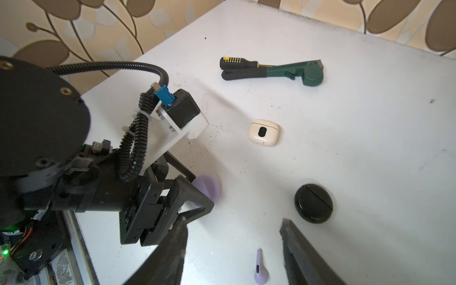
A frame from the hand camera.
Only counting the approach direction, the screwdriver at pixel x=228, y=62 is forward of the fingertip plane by 13.8 in.
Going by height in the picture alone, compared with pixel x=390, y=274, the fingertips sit higher.
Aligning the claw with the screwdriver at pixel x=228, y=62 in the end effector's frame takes 0.3 in left and 2.6 in up.
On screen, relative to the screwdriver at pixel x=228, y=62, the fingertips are lower.
